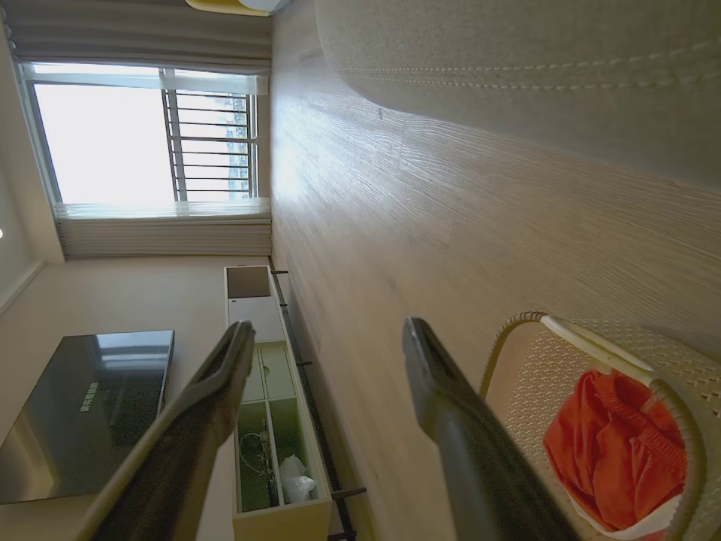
Q: What's the spatial distance between the basket seen at 716,391 and the television seen at 76,413 (centimetres)? Leave out the unit.
A: 225
Q: Between the basket seen at 716,391 and point 170,28, which is nearer the lens?
A: basket seen at 716,391
Q: How far off is point 371,499 from whoever took this picture (centimetres)? Leave out the unit.
A: 138
Q: Now find how far point 255,236 is from point 262,364. Answer in centimetres. Leave out the unit.
A: 193
Q: How far back from the lens is the television seen at 76,413 (centimetres)? Leave out the unit.
A: 168
Q: Is point 5,198 at less than 570 cm from the camera? True or false?
A: True
Q: Is point 242,508 nearer the camera than point 255,236, or is it the reverse?
A: point 242,508
